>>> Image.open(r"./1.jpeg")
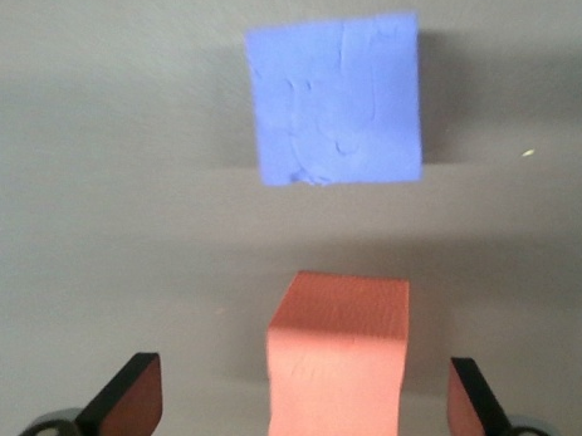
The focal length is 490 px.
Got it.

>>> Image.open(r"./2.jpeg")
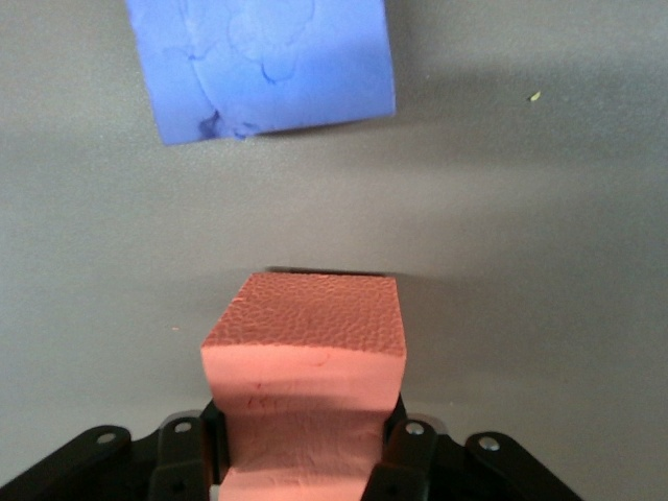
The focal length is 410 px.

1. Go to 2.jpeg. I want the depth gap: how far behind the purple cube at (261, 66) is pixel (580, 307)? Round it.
By about 7 centimeters.
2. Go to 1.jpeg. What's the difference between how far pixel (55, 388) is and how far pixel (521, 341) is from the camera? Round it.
Roughly 8 centimeters farther from the camera.
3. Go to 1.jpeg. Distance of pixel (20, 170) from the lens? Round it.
29 centimeters, roughly.
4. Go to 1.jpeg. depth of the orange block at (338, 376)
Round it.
Looks like 21 centimeters.
